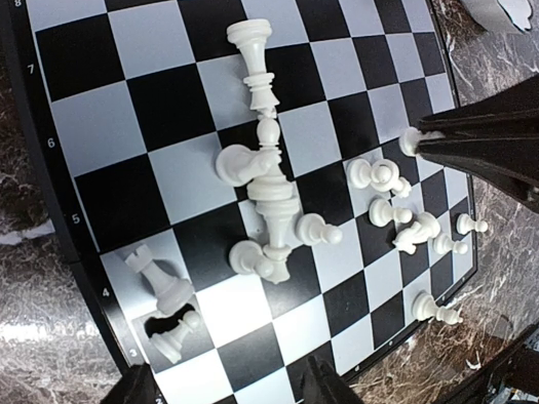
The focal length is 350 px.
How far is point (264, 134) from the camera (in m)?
0.145
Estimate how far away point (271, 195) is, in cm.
14.2
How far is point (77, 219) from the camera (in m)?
0.132
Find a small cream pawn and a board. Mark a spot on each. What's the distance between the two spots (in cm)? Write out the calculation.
Small cream pawn: pixel (313, 232), depth ~ 16.2 cm
Board: pixel (132, 96), depth ~ 13.7 cm
Difference across the image ~ 9.8 cm
Depth difference = 16.2 - 13.7 = 2.5 cm
Total distance = sqrt(difference across the image**2 + depth difference**2) = sqrt(9.8**2 + 2.5**2) = 10.1 cm
